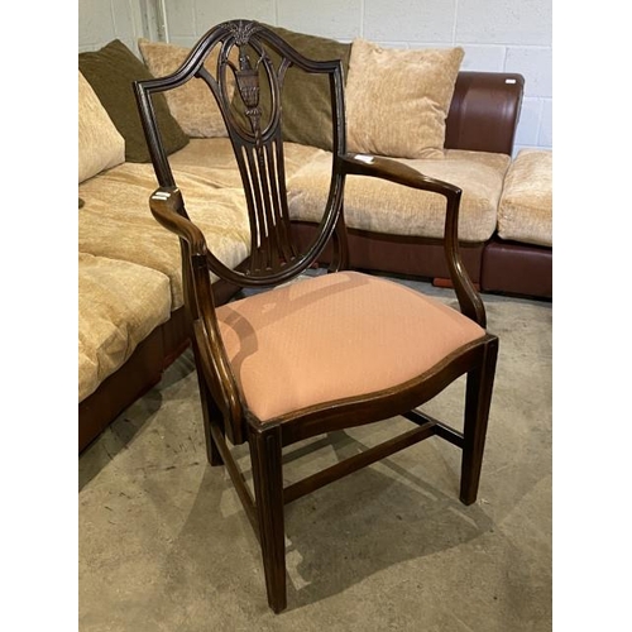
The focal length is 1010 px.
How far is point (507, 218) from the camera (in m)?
2.741
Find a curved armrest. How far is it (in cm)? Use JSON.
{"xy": [200, 303], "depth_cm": 178.5}
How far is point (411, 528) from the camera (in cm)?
206.4
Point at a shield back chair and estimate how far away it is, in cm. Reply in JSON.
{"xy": [311, 319], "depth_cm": 195.2}
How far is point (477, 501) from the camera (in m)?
2.126
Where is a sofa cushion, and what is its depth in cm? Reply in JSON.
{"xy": [405, 200], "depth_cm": 276.7}
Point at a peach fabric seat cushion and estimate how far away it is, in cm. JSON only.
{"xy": [334, 340], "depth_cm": 189.3}
